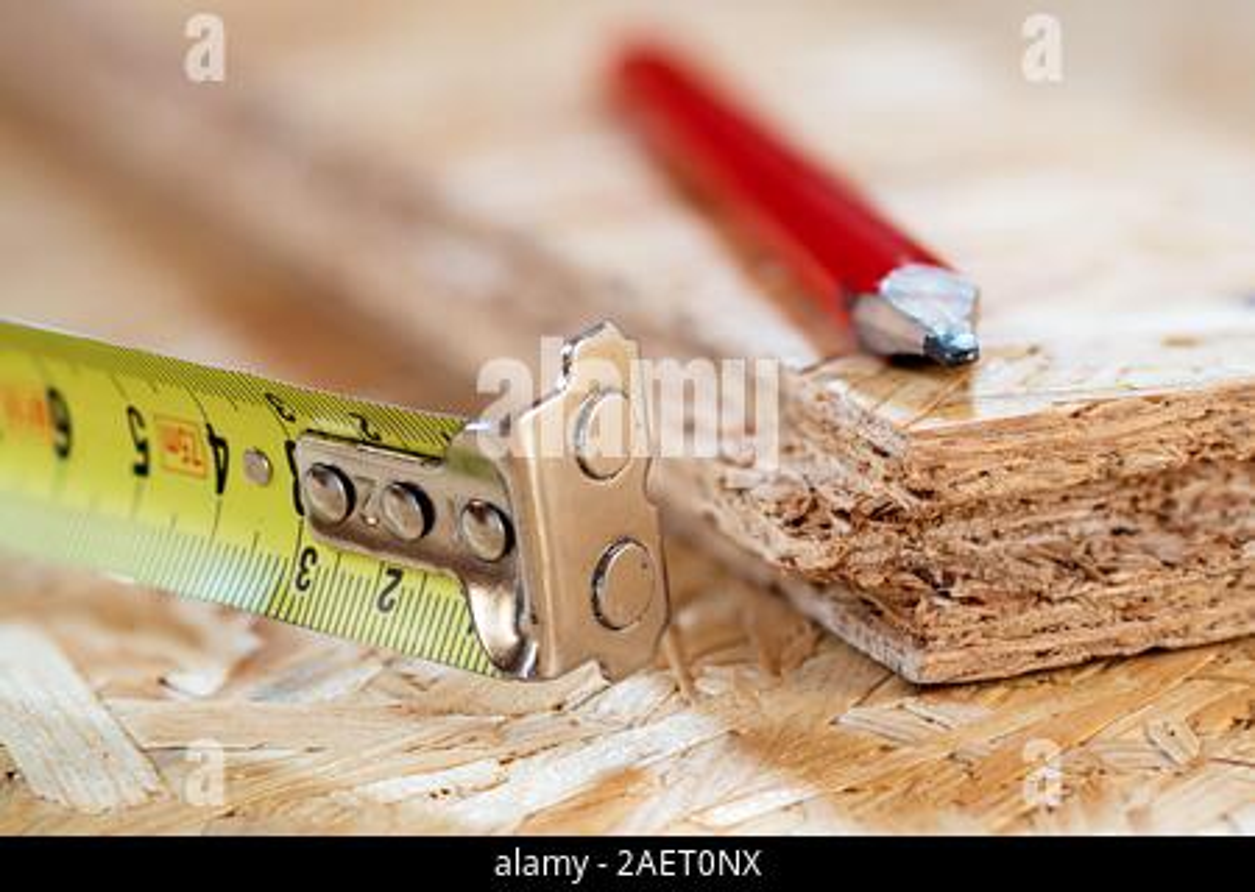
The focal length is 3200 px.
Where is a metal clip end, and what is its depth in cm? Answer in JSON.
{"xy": [587, 514], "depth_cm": 25.1}
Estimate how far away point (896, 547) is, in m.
0.269
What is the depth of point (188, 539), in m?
0.271
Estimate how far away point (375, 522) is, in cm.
25.9
